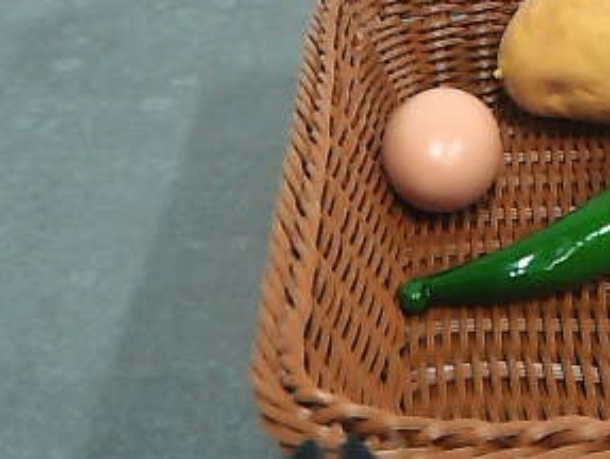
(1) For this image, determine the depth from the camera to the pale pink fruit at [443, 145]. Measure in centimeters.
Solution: around 33.6 centimeters
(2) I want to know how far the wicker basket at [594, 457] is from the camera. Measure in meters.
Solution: around 0.191 meters
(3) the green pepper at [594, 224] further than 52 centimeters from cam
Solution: no
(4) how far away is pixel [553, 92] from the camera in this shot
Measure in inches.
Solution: around 14.8 inches
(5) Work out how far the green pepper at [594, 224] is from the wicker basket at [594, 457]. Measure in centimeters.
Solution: around 13.0 centimeters
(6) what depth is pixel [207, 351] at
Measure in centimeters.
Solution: around 32.2 centimeters
